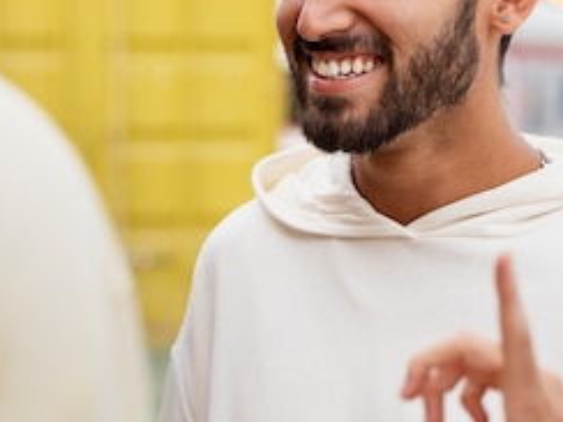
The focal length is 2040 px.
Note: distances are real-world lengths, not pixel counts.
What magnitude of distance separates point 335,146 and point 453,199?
19 centimetres

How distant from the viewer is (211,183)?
13.9 meters

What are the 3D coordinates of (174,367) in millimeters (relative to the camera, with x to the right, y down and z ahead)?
(-159, 232, 3009)

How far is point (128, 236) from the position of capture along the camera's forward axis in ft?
45.5

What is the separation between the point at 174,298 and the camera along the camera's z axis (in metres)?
14.0

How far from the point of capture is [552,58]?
31.2 m

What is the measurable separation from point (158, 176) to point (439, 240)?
10960 millimetres

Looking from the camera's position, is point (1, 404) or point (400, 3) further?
point (400, 3)

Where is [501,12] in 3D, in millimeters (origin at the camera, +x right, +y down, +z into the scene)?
(327, -294, 3037)

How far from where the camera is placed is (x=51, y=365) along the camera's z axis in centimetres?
114

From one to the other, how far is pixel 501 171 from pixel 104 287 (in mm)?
1788

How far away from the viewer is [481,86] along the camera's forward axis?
2922 mm

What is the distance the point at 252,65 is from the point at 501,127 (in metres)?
10.9

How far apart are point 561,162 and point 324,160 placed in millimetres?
423

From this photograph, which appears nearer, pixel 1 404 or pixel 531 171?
pixel 1 404

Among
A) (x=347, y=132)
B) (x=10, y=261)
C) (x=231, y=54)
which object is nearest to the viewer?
(x=10, y=261)

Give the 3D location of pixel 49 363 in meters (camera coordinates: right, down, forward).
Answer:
(-0.13, 0.09, 1.14)

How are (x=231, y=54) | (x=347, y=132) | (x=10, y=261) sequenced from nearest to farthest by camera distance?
(x=10, y=261) → (x=347, y=132) → (x=231, y=54)

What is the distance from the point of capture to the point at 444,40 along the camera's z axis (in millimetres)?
2897

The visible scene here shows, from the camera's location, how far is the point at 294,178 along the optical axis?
312 cm

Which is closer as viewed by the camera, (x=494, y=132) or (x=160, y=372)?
(x=494, y=132)

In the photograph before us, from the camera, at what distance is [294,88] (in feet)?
9.63

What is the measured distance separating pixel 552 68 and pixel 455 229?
2858cm
